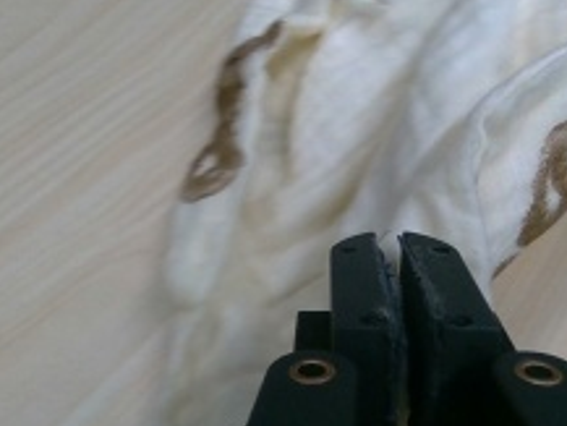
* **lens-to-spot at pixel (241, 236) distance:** 6.5 in
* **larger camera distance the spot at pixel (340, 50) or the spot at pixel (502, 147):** The spot at pixel (340, 50)
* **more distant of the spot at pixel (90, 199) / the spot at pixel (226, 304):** The spot at pixel (90, 199)
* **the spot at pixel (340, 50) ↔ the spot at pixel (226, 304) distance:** 3.6 in
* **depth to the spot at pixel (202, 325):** 6.1 in
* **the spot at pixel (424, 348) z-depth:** 3.1 in
